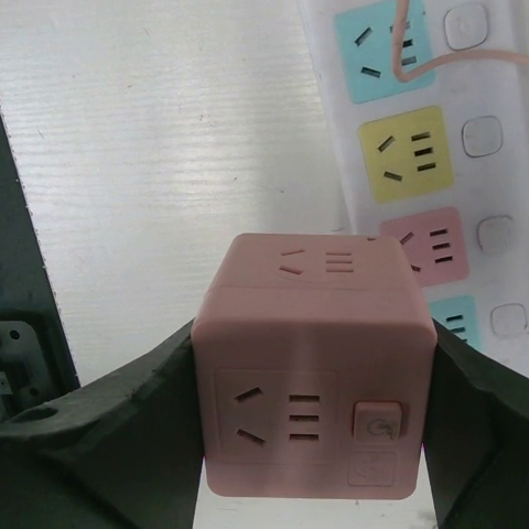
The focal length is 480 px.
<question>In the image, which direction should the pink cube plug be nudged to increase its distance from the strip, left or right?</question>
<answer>Left.</answer>
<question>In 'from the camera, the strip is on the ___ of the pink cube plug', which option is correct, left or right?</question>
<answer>Right.</answer>
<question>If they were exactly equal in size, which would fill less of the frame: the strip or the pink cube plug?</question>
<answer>The strip.</answer>
